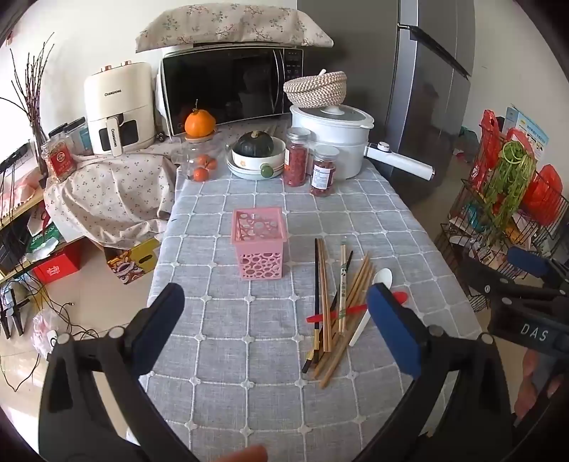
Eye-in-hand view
[request] Swinging the camera to the left, is the white spoon at <384, 276> lost from view earlier or later than the middle of the current shot?
A: earlier
B: later
[reply] A
[request] With 12 o'clock as straight ahead, which is closer to the direction of the white spoon at <384, 276> for a viewer at the camera looking where it looks: 9 o'clock or 3 o'clock?
A: 9 o'clock
B: 3 o'clock
[reply] B
